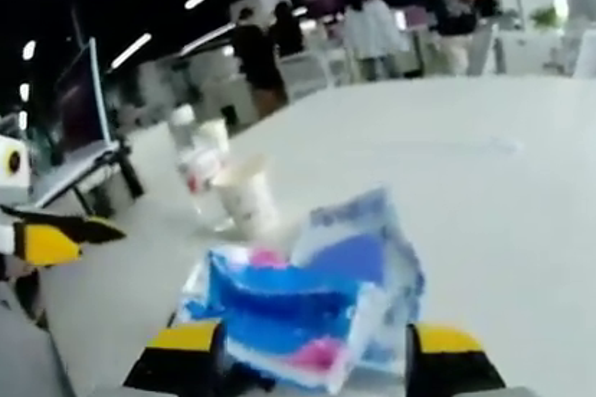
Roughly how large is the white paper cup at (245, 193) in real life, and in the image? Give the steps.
Actual span ≈ 10.0 cm
Edges: (236, 164), (259, 235)
Span in pixels = sqrt((259 - 236)^2 + (235 - 164)^2) = 75 px
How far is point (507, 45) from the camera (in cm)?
225.3
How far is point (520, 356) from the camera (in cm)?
15.1
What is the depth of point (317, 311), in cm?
19.0
